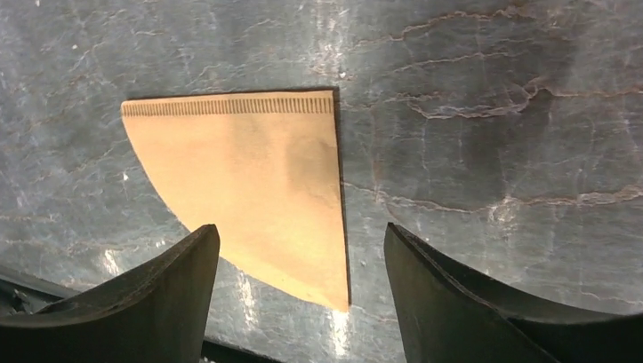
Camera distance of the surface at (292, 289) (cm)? 21.2 cm
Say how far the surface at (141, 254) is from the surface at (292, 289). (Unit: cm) 11.2 cm
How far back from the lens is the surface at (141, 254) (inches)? 9.9 in
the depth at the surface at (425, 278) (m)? 0.099 m
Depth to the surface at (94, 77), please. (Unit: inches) 7.6 in
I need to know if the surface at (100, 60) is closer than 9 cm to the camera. No
